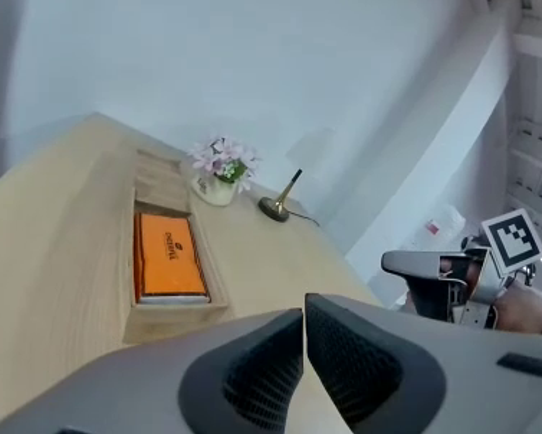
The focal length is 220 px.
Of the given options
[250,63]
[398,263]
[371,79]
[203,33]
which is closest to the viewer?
[398,263]

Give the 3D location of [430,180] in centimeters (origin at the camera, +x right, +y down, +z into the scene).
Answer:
(93.5, -20.3, 105.5)

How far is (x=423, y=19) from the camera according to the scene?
69.1 centimetres

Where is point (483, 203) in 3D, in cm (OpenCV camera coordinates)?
(303.2, -12.2, 223.5)

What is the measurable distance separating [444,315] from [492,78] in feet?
5.300

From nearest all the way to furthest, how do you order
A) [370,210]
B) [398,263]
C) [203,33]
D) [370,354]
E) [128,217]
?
[370,354]
[398,263]
[128,217]
[203,33]
[370,210]

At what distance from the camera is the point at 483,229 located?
176 mm

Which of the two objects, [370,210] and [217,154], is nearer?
[217,154]

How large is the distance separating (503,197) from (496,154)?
139.6cm

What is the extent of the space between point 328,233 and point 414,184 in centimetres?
58.5

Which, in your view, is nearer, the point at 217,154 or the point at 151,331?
the point at 151,331

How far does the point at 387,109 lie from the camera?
96.7cm

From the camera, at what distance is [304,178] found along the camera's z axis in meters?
1.056

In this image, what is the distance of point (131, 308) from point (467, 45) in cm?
180.3

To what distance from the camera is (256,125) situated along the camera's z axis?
829 mm

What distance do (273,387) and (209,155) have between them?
50.6 centimetres

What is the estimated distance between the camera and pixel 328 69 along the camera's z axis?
76.9 cm

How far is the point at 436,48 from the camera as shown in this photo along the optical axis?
0.804 meters

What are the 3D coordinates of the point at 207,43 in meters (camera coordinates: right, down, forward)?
(-0.235, -0.575, 0.600)

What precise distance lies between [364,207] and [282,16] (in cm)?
100.9

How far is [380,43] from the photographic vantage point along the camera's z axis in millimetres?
742

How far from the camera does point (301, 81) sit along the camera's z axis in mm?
771
